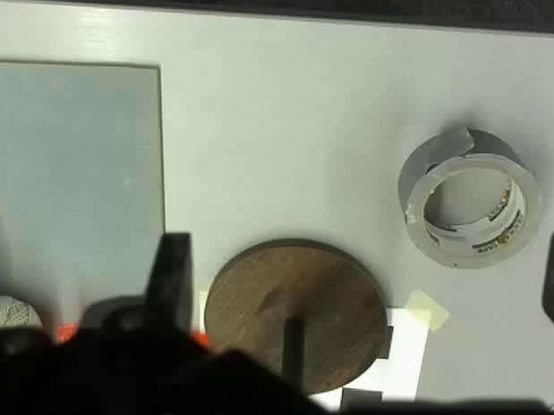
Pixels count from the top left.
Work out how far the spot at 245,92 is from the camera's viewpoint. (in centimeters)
I'd estimate 53cm.
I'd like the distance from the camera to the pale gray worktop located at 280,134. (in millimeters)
Depth: 548mm.
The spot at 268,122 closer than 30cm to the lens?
No
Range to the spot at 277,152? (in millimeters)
It's about 557mm away.
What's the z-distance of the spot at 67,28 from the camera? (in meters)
I'd estimate 0.51m.
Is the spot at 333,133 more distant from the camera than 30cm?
Yes
